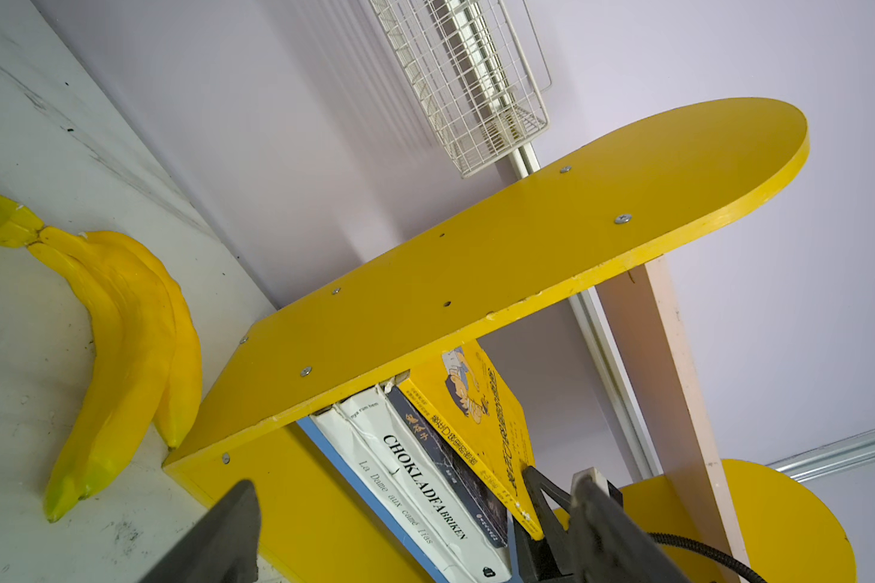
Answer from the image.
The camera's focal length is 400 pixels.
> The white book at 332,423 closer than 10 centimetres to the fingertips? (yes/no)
no
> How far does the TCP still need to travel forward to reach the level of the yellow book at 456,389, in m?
Approximately 0.217 metres.
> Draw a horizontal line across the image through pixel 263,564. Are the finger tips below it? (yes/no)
No.
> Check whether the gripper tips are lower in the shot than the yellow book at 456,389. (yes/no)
Yes.
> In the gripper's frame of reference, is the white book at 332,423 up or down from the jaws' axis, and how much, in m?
The up/down move of the end effector in its own frame that lines it up with the white book at 332,423 is 0.143 metres down.
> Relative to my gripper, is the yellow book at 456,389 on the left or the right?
Pretty sure it's right.
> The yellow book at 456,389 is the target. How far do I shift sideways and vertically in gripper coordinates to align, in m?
It's 0.032 metres right and 0.159 metres down in the gripper's frame.
